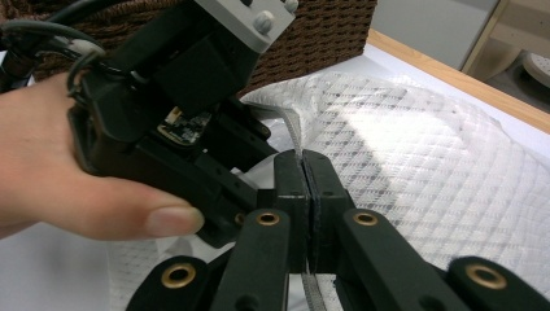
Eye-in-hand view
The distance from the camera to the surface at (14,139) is 9.0 centimeters.
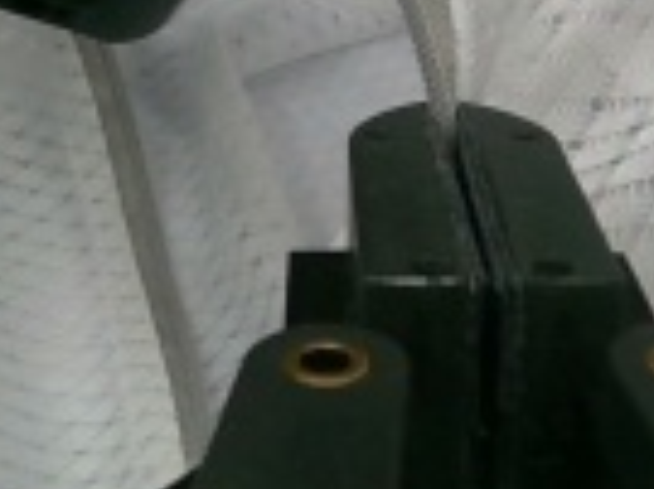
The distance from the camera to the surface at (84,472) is 18.7 centimeters.
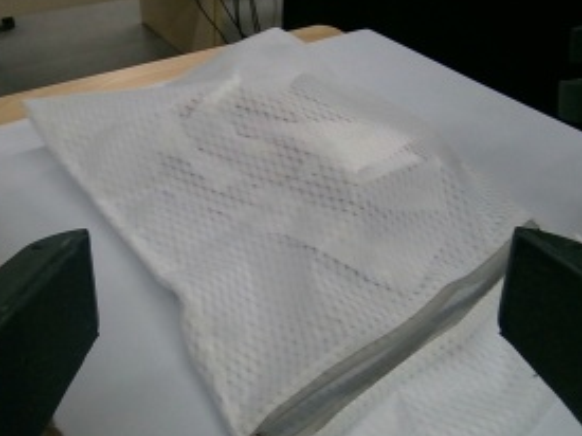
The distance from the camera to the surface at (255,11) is 186.8 centimeters.
